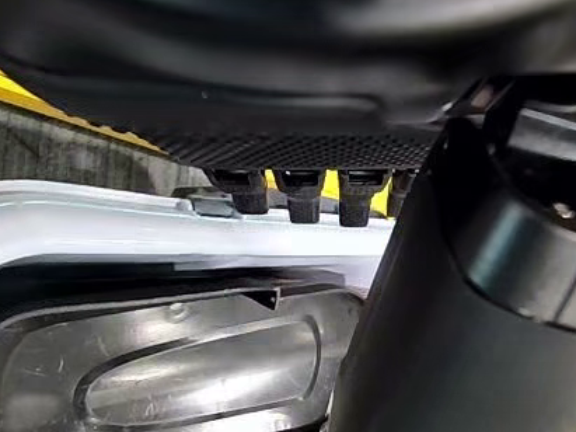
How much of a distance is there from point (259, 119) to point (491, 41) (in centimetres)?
3.3

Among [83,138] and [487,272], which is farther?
[83,138]

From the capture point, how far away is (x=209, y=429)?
29.5cm

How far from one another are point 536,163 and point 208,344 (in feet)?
0.872

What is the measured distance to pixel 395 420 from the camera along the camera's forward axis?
0.249 ft

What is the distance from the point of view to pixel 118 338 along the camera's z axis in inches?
10.10

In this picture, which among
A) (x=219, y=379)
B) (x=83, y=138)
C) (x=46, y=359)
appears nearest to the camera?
(x=46, y=359)

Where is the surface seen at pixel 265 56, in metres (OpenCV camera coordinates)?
(-0.002, -0.019, 0.053)

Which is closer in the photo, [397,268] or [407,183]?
[397,268]

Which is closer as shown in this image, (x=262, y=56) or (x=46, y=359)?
(x=262, y=56)

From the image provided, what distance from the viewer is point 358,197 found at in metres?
0.141

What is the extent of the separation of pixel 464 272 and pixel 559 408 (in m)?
0.029

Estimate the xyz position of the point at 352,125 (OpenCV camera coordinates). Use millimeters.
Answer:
(10, -14, 66)

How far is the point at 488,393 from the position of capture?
0.213 ft

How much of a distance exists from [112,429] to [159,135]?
240mm

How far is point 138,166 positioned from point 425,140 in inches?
25.20

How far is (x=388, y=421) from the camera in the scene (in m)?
0.077

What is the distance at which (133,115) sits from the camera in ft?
0.228

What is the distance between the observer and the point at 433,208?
0.067 metres

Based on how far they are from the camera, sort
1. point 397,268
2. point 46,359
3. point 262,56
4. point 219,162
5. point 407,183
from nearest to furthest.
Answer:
point 262,56 → point 397,268 → point 219,162 → point 407,183 → point 46,359

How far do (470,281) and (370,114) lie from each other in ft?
0.095

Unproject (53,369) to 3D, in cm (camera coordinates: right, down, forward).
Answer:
(-12.5, 8.4, 24.0)

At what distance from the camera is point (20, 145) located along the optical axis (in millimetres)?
579
